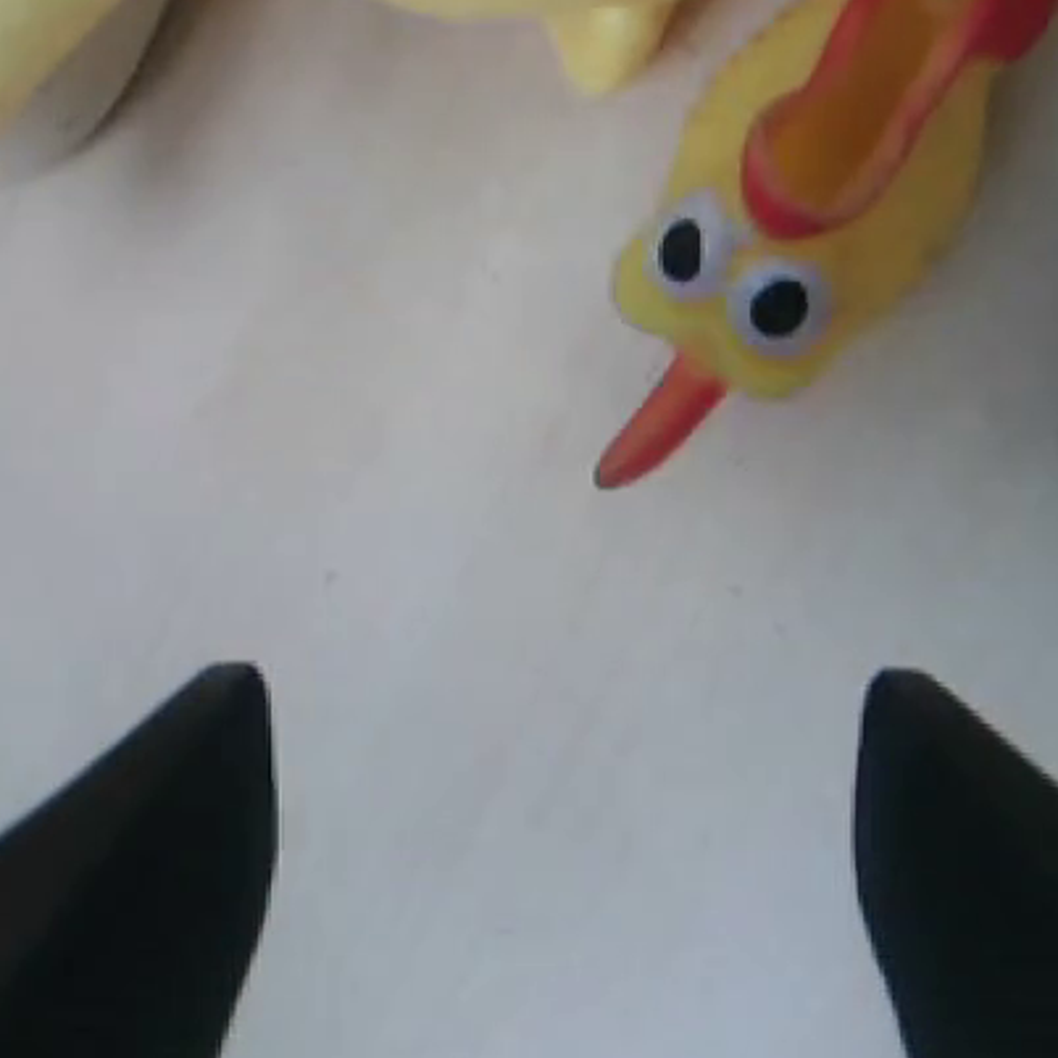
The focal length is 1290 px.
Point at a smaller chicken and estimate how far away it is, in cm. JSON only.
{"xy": [825, 180], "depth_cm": 13.2}
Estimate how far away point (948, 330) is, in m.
0.175
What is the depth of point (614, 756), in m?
0.189
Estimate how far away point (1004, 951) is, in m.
0.086
